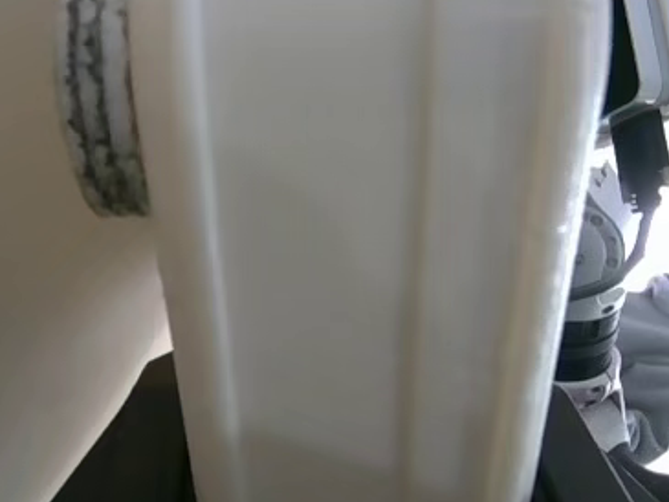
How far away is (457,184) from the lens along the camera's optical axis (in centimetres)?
5.6

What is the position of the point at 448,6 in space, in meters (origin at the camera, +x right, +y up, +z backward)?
(0.008, 0.018, -0.056)

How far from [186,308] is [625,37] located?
0.744ft

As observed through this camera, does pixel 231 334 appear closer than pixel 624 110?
Yes

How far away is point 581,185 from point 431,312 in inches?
0.60

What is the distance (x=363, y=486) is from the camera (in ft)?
0.191

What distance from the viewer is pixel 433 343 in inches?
2.22

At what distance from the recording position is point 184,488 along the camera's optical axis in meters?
0.061

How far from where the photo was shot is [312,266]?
0.056 m

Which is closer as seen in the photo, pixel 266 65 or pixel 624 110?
pixel 266 65

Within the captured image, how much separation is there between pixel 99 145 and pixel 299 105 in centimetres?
1.8

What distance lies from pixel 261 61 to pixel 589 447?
0.151 ft

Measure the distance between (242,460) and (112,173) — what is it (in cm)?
2.7

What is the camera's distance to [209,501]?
5.9 cm

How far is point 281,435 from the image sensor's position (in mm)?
57

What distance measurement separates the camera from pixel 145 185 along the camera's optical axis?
2.41 inches

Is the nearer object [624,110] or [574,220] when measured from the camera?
[574,220]

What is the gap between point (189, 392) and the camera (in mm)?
57

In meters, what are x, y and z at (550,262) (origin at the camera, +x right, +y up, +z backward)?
(0.016, -0.001, -0.057)

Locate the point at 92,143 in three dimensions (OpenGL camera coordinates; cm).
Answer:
(-2.1, 0.9, -6.1)
